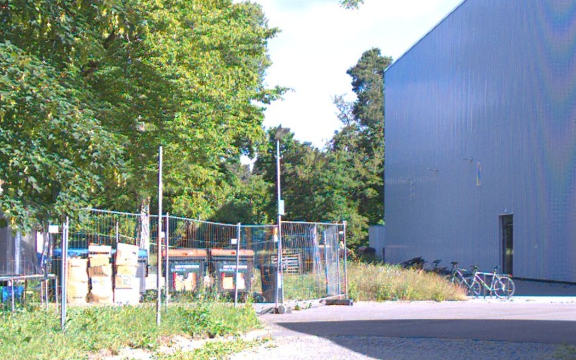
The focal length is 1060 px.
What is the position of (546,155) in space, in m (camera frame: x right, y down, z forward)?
(11.00, -0.95, 45.88)

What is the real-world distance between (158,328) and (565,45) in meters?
31.7

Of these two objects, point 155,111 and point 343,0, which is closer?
point 343,0

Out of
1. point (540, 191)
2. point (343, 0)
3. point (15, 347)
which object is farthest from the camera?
point (540, 191)

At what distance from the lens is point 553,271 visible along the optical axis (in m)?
44.9

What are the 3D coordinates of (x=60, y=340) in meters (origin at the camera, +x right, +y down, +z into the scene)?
(-2.79, 1.88, 12.79)

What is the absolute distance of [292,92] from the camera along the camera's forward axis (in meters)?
31.2

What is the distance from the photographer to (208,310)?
17552mm

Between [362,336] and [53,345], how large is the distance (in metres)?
6.19

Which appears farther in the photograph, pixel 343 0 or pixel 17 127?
pixel 343 0

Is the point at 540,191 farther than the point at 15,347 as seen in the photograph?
Yes

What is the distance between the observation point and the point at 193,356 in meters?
14.8

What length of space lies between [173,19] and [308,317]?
277 inches

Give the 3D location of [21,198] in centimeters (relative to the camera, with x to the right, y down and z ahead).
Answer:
(-353, 23, 1389)

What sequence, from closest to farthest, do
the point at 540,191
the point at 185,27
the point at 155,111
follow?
the point at 185,27, the point at 155,111, the point at 540,191

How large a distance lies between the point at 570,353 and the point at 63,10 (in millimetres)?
8789

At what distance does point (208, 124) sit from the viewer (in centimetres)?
2666

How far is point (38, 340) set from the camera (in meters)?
12.6

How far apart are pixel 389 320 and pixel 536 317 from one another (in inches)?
135

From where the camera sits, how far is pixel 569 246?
43.3 meters

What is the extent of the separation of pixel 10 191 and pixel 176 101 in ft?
61.9

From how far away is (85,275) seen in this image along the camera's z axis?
93.8 feet

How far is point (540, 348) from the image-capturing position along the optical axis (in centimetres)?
1588
